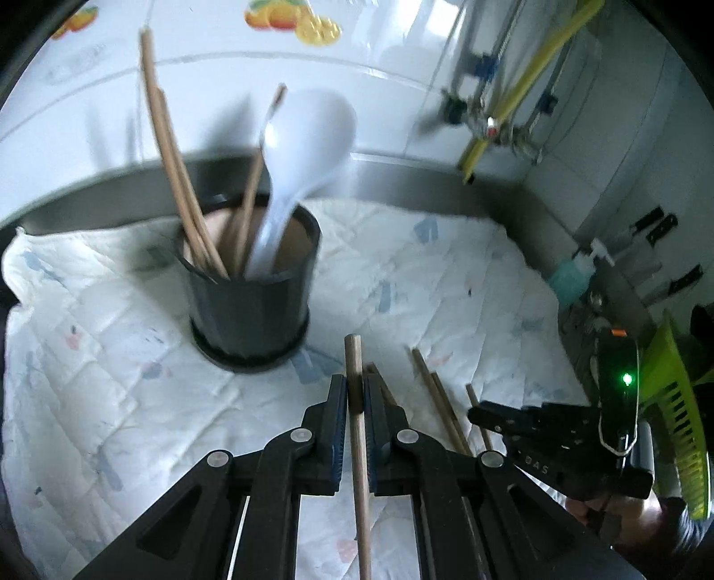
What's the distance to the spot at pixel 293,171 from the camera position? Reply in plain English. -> It's about 191 mm away.
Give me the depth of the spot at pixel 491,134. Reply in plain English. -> The spot at pixel 491,134 sits about 259 mm away.
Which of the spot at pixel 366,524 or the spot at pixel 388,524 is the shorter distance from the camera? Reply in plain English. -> Should be the spot at pixel 366,524.
